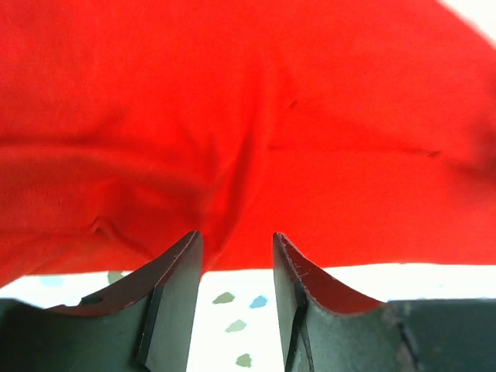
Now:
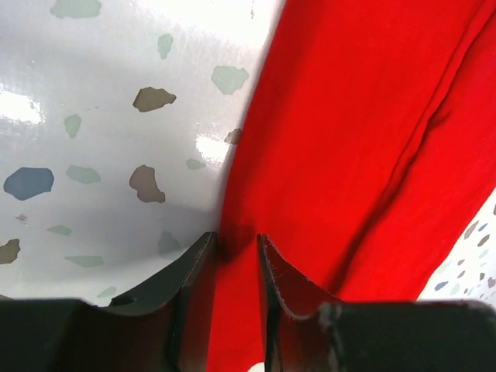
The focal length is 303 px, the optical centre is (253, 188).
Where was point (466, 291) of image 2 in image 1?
hidden
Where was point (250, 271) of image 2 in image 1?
hidden
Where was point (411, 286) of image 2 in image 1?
hidden
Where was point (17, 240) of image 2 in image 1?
out of view
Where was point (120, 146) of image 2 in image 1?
out of view
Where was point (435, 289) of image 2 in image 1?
hidden
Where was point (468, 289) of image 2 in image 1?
hidden
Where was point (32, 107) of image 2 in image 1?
out of view
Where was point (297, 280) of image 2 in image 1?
on the gripper
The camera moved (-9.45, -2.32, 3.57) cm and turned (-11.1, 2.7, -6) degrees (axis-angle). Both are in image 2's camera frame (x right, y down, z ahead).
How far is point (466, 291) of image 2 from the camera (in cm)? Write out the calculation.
Same point in image 1: hidden, so can't triangulate
Depth ≈ 33.7 cm
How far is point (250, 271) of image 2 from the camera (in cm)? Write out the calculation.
Same point in image 1: hidden, so can't triangulate
Depth ≈ 16.7 cm
